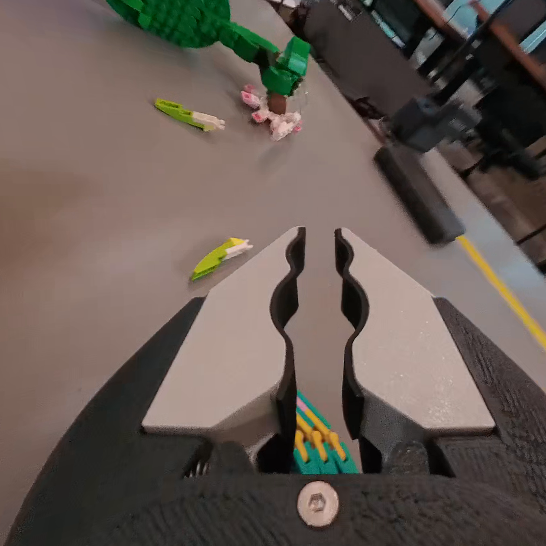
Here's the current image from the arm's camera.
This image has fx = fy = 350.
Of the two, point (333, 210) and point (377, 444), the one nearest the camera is point (377, 444).
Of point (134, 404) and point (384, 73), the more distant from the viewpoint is point (384, 73).
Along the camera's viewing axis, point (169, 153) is 9.3 inches out.
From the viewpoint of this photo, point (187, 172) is 9.2 inches away.
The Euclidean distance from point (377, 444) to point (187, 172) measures 8.1 inches.
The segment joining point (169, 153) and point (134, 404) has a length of 7.7 inches.
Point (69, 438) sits 2.7 inches from the camera.
